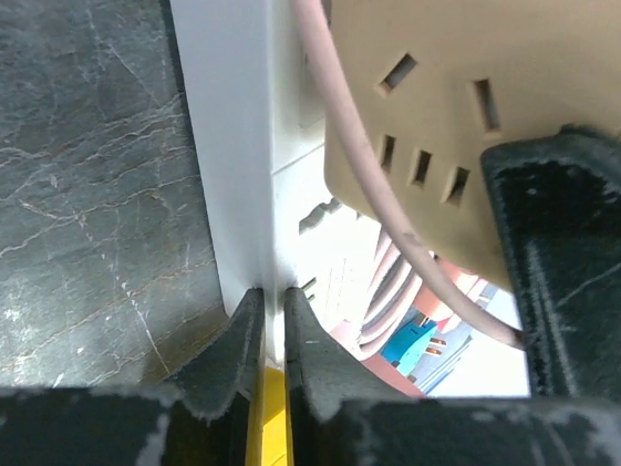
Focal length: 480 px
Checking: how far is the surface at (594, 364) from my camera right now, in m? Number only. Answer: 0.067
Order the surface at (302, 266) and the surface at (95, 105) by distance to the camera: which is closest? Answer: surface at (95, 105)
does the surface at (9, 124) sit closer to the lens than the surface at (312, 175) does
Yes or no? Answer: yes
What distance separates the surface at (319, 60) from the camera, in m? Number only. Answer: 0.078
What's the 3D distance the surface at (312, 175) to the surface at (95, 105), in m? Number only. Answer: 0.051
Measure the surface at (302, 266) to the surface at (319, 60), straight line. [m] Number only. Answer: 0.069
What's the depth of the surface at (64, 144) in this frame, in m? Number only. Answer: 0.100
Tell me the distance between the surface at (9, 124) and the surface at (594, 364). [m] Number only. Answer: 0.107
